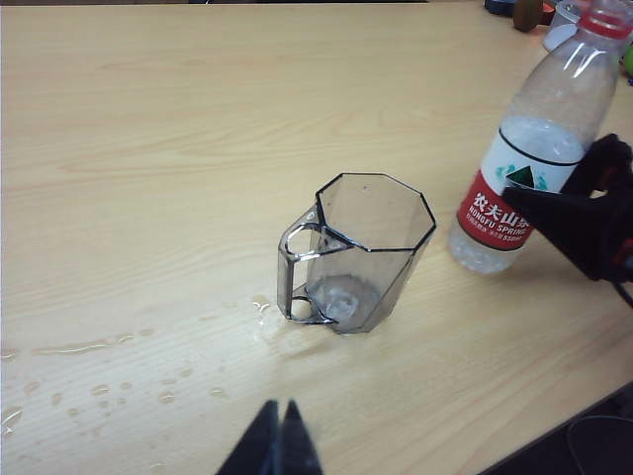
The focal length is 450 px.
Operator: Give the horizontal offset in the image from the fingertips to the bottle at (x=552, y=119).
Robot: right by 16.7 cm
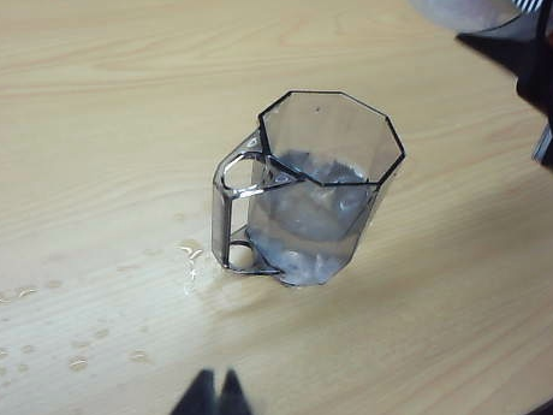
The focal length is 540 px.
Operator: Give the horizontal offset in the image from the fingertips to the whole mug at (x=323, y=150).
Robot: right by 4.0 cm
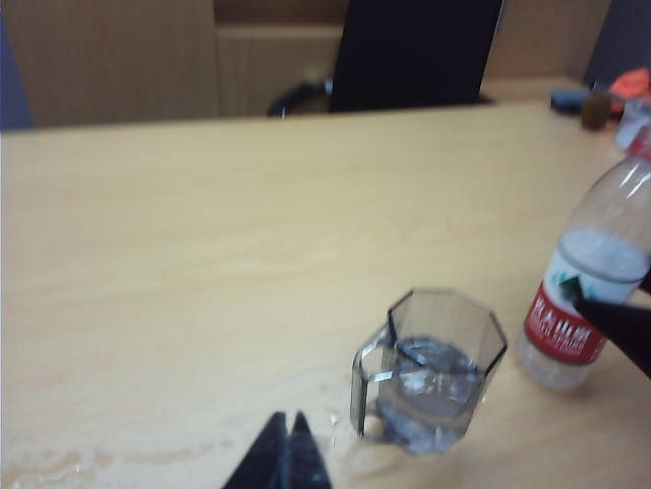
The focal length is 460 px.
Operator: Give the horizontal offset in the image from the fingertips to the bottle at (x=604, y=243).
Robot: right by 20.7 cm
